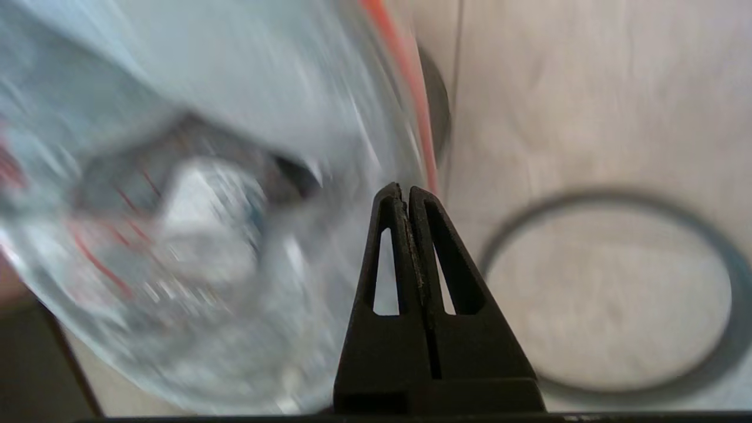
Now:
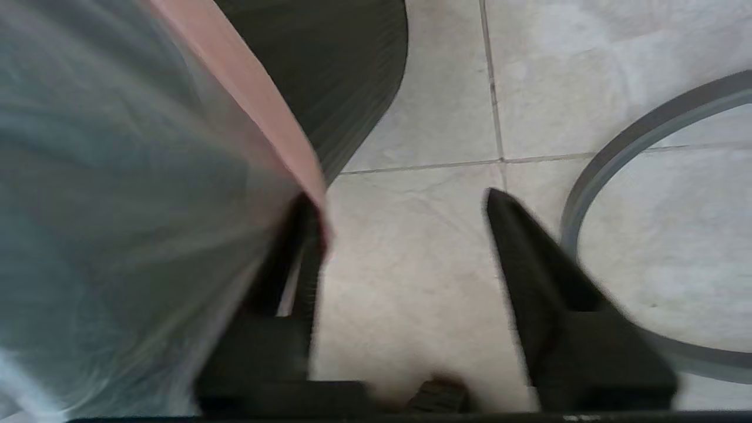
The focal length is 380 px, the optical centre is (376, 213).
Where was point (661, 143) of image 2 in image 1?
[546, 226]
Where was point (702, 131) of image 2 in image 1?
[568, 223]
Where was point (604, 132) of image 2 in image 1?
[513, 210]
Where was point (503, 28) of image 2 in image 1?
[463, 127]
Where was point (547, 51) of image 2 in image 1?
[487, 149]
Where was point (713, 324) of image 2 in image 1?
[563, 362]
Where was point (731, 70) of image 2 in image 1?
[586, 189]
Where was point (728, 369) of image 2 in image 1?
[567, 398]
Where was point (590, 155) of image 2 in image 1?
[502, 224]
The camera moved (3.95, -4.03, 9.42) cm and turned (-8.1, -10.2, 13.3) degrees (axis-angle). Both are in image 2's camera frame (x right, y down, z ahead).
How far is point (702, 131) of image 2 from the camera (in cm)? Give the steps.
In image 1: (568, 223)
Lens distortion: small
Without the rotation = (568, 223) rotated by (8.1, 10.2, -13.3) degrees = (656, 108)
Shift in x = 656 - 702 = -46 px
Pixels from centre = 656 - 376 = 280 px
Depth = (focal length * move right - pixels from centre * move ahead) / shift = (380 * 3.95 - 280 * 9.42) / (-46) = (1501 - 2637.6) / (-46) = -1136.6 / (-46) = 24.7 cm
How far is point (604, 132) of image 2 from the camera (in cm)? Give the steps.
In image 1: (513, 210)
Lens distortion: small
Without the rotation = (513, 210) rotated by (8.1, 10.2, -13.3) degrees = (587, 110)
Shift in y = 110 - 132 = -22 px
Pixels from centre = 110 - 213 = -103 px
Depth = (focal length * move down - pixels from centre * move ahead) / shift = (380 * (-4.03) - (-103) * 9.42) / (-22) = (-1531.4 - (-970.26)) / (-22) = -561.14 / (-22) = 25.5 cm
